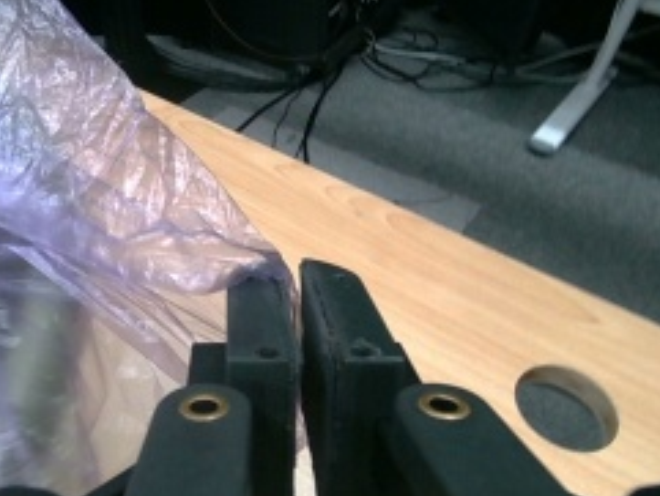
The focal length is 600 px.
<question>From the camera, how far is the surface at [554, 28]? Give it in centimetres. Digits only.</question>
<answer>191.2</answer>
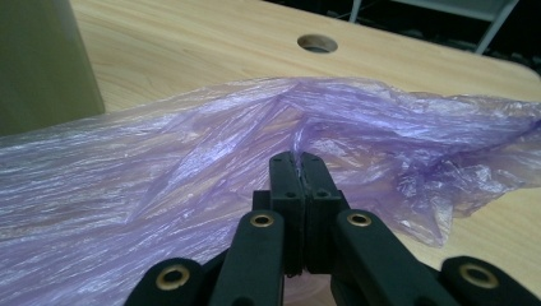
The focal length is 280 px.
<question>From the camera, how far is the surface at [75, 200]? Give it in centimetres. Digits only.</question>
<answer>17.1</answer>
